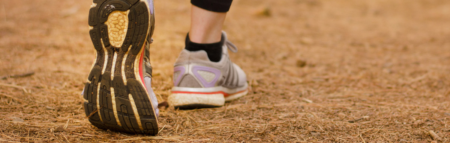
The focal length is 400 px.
**Question:** Say the depth of the shoe outsole at <202, 99>.
a: 2197 mm
b: 710 mm
c: 1508 mm
d: 1035 mm
**Answer:** b: 710 mm

**Question:** depth of the running shoe at <206, 79>
a: 1466 mm
b: 353 mm
c: 719 mm
**Answer:** c: 719 mm

**Question:** Need to know if the black sock is further from the camera than the point at <125, 34>.
a: No
b: Yes
**Answer:** b: Yes

**Question:** Depth check: is the point at <177, 98> in front of the point at <101, 78> from the camera's point of view?
a: No
b: Yes
**Answer:** a: No

**Question:** How far does the point at <216, 44> lie from the point of view of this shot?
a: 730 mm
b: 513 mm
c: 1039 mm
**Answer:** a: 730 mm

